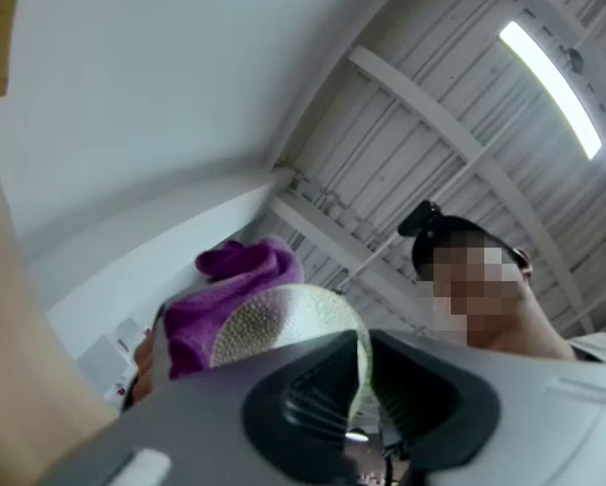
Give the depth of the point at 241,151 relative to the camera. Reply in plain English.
Its depth is about 4.6 ft.

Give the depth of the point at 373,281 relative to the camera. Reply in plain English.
Its depth is about 6.3 ft.

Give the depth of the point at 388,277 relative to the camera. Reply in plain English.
Its depth is about 6.4 ft.

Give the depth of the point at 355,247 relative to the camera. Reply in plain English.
Its depth is about 6.6 ft.

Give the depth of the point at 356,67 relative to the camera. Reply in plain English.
Its depth is about 4.3 ft.

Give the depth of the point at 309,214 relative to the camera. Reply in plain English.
Its depth is about 6.6 ft.

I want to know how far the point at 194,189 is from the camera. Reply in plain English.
The point at 194,189 sits about 4.0 ft away.

